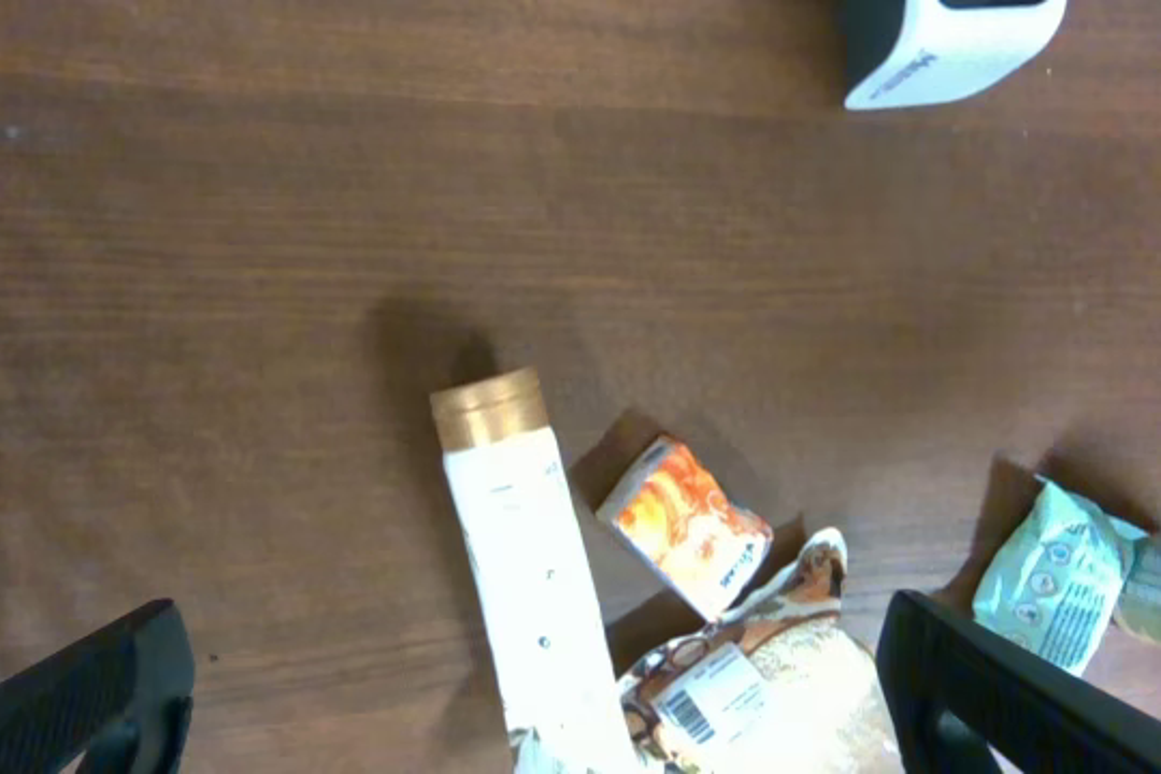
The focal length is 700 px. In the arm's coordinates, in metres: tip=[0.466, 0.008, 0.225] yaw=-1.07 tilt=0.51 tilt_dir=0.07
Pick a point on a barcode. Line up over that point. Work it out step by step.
Barcode: pixel (682, 710)
Spot straight below the gripper: (424, 460)
Error right in the image ≈ 0.116 m
Error up in the image ≈ -0.115 m
Image right, in the arm's axes = (cos(yaw), sin(yaw)) = (cos(-1.07), sin(-1.07)) = (0.480, -0.877)
Image up, in the arm's axes = (-sin(yaw), cos(yaw)) = (0.877, 0.480)
Move = error right × image right + error up × image up = 0.116 × (0.480, -0.877) + (-0.115) × (0.877, 0.480) = (-0.045, -0.157) m
Goal = tip + move = (0.466, 0.008) + (-0.045, -0.157) = (0.421, -0.149) m
Distance to move = √((-0.045)² + (-0.157)²) = 0.163 m
Lined up already (within 0.02 m)? 0.163 ≥ 0.02, so no
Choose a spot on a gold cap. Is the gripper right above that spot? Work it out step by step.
Gold cap: pixel (491, 409)
Spot straight below the gripper: (424, 460)
Error right in the image ≈ 0.024 m
Error up in the image ≈ 0.025 m
Image right, in the arm's axes = (cos(yaw), sin(yaw)) = (cos(-1.07), sin(-1.07)) = (0.480, -0.877)
Image up, in the arm's axes = (-sin(yaw), cos(yaw)) = (0.877, 0.480)
Move = error right × image right + error up × image up = 0.024 × (0.480, -0.877) + 0.025 × (0.877, 0.480) = (0.033, -0.009) m
Goal = tip + move = (0.466, 0.008) + (0.033, -0.009) = (0.499, -0.001) m
Distance to move = √(0.033² + (-0.009)²) = 0.034 m
Lined up (within 0.02 m)? 0.034 ≥ 0.02, so no
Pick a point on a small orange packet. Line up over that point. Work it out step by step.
Small orange packet: pixel (701, 538)
Spot straight below the gripper: (424, 460)
Error right in the image ≈ 0.126 m
Error up in the image ≈ -0.036 m
Image right, in the arm's axes = (cos(yaw), sin(yaw)) = (cos(-1.07), sin(-1.07)) = (0.480, -0.877)
Image up, in the arm's axes = (-sin(yaw), cos(yaw)) = (0.877, 0.480)
Move = error right × image right + error up × image up = 0.126 × (0.480, -0.877) + (-0.036) × (0.877, 0.480) = (0.029, -0.128) m
Goal = tip + move = (0.466, 0.008) + (0.029, -0.128) = (0.495, -0.120) m
Distance to move = √(0.029² + (-0.128)²) = 0.131 m
Lined up already (within 0.02 m)? 0.131 ≥ 0.02, so no
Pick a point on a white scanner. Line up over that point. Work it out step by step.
White scanner: pixel (936, 50)
Spot straight below the gripper: (424, 460)
Error right in the image ≈ 0.226 m
Error up in the image ≈ 0.190 m
Image right, in the arm's axes = (cos(yaw), sin(yaw)) = (cos(-1.07), sin(-1.07)) = (0.480, -0.877)
Image up, in the arm's axes = (-sin(yaw), cos(yaw)) = (0.877, 0.480)
Move = error right × image right + error up × image up = 0.226 × (0.480, -0.877) + 0.190 × (0.877, 0.480) = (0.275, -0.107) m
Goal = tip + move = (0.466, 0.008) + (0.275, -0.107) = (0.741, -0.099) m
Distance to move = √(0.275² + (-0.107)²) = 0.295 m
Lined up already (within 0.02 m)? 0.295 ≥ 0.02, so no
